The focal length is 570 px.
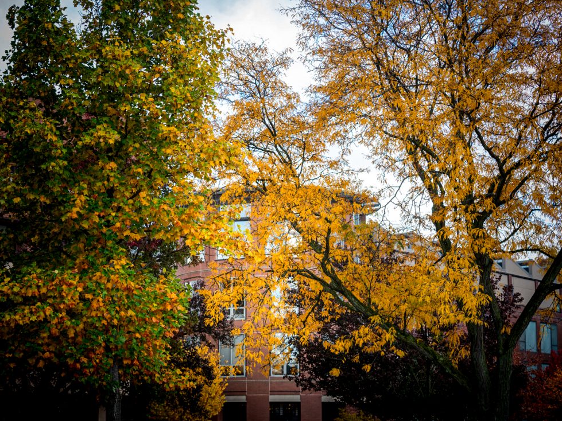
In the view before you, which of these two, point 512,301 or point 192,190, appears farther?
point 512,301

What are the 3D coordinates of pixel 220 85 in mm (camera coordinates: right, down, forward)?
(-1641, -3380, 15383)

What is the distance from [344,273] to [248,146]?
13.4 ft

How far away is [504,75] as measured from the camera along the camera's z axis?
12462 mm

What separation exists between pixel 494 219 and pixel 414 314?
289 cm

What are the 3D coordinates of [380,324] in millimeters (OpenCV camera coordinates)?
(2278, 2616, 13183)

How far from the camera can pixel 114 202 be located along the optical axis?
479 inches

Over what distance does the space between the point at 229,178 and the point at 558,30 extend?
26.5ft

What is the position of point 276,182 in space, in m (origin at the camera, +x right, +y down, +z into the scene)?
(-0.10, -0.67, 13.55)

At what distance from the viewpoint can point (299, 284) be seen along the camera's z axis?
15.3 metres

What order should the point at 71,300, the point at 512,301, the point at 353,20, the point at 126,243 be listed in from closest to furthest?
the point at 71,300 < the point at 353,20 < the point at 126,243 < the point at 512,301

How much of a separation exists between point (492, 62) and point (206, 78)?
652cm

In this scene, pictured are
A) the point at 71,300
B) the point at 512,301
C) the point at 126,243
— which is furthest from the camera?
the point at 512,301

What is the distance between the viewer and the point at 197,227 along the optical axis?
1240cm

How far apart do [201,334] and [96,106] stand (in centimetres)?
1886

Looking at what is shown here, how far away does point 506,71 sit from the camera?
12.6 metres

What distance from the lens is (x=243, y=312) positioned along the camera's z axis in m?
43.2

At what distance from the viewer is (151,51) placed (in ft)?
46.0

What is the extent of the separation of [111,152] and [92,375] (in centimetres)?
511

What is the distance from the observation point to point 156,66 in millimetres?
13520

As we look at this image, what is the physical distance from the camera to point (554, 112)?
40.5ft

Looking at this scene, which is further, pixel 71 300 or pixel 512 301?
pixel 512 301
